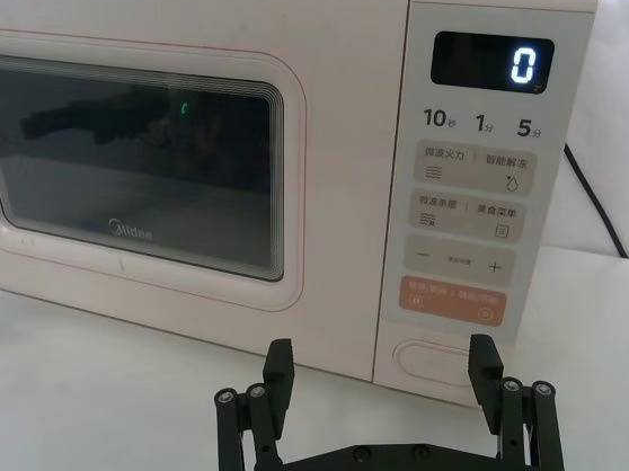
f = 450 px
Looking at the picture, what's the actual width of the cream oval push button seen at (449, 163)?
21 millimeters

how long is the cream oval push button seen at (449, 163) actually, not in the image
59 millimeters

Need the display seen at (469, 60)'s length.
53 millimeters

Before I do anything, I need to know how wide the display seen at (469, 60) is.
23 millimeters

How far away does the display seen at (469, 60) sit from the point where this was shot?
206 millimeters

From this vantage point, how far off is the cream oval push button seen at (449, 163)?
226 millimeters

